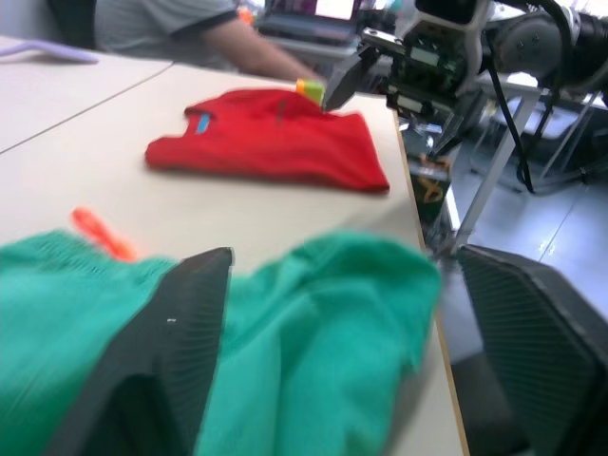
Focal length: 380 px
<question>What depth does the camera see the spot at pixel (x=99, y=266) at? Give it in centimetres. Return JSON.</question>
<answer>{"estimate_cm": 22.2}</answer>
<question>Depth of the spot at pixel (x=120, y=29) minus depth of the spot at pixel (x=368, y=359)? Give it in centimetres. Return JSON.</question>
<answer>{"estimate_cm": 71.8}</answer>
<question>Depth reading at the spot at pixel (x=355, y=71)? Give it in centimetres. Return JSON.</question>
<answer>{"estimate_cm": 28.6}</answer>
<question>How far are the spot at pixel (x=120, y=29) and the spot at pixel (x=368, y=359) from each other? Give it in centimetres. Return JSON.</question>
<answer>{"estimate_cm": 101.1}</answer>
<question>Check which of the spot at pixel (x=98, y=38) and the spot at pixel (x=532, y=272) is farther from the camera. Return JSON.</question>
<answer>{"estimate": "spot at pixel (x=98, y=38)"}</answer>
